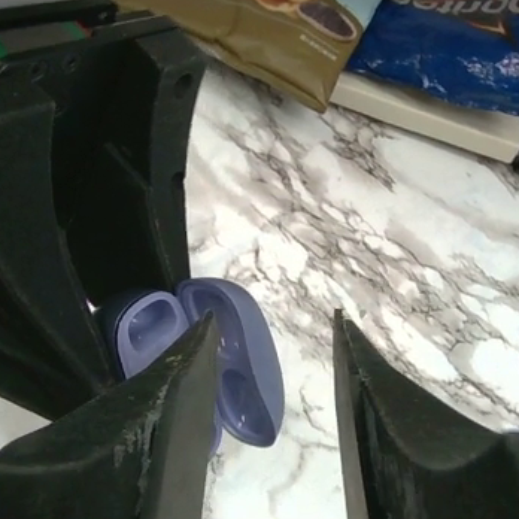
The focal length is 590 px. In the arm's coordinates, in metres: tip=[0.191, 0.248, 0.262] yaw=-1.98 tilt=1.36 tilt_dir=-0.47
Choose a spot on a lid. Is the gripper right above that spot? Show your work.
Lid: at (249, 366)
Where the gripper would land: (248, 374)
Error right in the image: about 0.000 m
Error up in the image: about 0.001 m
Image right, in the arm's axes = (cos(yaw), sin(yaw)) = (cos(-1.98), sin(-1.98)) = (-0.398, -0.917)
Image up, in the arm's axes = (-sin(yaw), cos(yaw)) = (0.917, -0.398)
Move = error right * image right + error up * image up = 0.000 * (-0.398, -0.917) + 0.001 * (0.917, -0.398) = (0.001, 0.000) m
New position = tip + move = (0.191, 0.248) + (0.001, 0.000) = (0.192, 0.248) m
Distance to move = sqrt(0.001^2 + 0.000^2) = 0.001 m
Lined up (within 0.02 m)? 0.001 < 0.02, so yes
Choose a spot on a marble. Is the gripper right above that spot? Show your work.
Marble: at (328, 211)
Where the gripper would land: (248, 374)
Error right in the image: about 0.098 m
Error up in the image: about 0.201 m
Image right, in the arm's axes = (cos(yaw), sin(yaw)) = (cos(-1.98), sin(-1.98)) = (-0.398, -0.917)
Image up, in the arm's axes = (-sin(yaw), cos(yaw)) = (0.917, -0.398)
Move = error right * image right + error up * image up = 0.098 * (-0.398, -0.917) + 0.201 * (0.917, -0.398) = (0.145, -0.170) m
New position = tip + move = (0.191, 0.248) + (0.145, -0.170) = (0.336, 0.078) m
Distance to move = sqrt(0.145^2 + (-0.170)^2) = 0.223 m
Lined up (within 0.02 m)? 0.223 >= 0.02, so no
